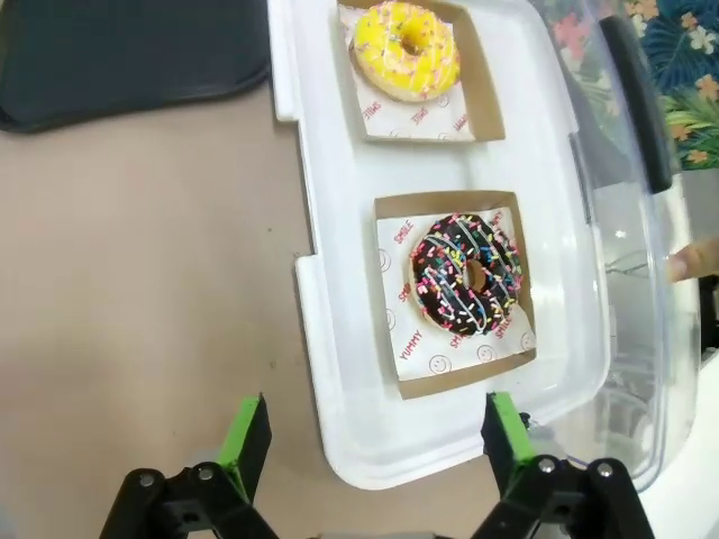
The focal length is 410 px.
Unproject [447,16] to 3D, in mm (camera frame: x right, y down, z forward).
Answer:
(82, -245, 320)

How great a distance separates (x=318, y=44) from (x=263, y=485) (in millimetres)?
360

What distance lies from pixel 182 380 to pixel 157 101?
0.207 meters

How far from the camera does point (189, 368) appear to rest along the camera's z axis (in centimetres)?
26.8

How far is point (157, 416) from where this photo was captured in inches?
10.24

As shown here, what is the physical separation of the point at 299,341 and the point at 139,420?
13.6cm

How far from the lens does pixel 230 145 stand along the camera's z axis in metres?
0.280

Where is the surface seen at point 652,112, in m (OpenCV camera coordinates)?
(0.137, -0.077, 0.144)

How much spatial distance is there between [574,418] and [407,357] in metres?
0.219

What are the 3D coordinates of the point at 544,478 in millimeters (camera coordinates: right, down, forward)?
(44, 48, 82)

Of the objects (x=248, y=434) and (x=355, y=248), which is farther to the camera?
(x=355, y=248)

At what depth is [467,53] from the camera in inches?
12.80

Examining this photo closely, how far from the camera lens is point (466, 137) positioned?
33.3cm

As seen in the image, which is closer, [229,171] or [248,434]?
[248,434]

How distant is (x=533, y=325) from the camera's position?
0.319 metres

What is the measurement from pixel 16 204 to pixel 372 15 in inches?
12.64

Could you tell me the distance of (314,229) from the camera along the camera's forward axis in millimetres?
282

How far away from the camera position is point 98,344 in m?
0.248

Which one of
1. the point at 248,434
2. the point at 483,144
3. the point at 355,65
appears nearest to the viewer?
the point at 248,434

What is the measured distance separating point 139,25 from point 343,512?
1.452ft

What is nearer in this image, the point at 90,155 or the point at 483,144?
the point at 90,155

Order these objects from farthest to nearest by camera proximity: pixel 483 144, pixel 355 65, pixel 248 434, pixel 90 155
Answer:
1. pixel 483 144
2. pixel 355 65
3. pixel 90 155
4. pixel 248 434

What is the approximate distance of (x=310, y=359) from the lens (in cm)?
27.2
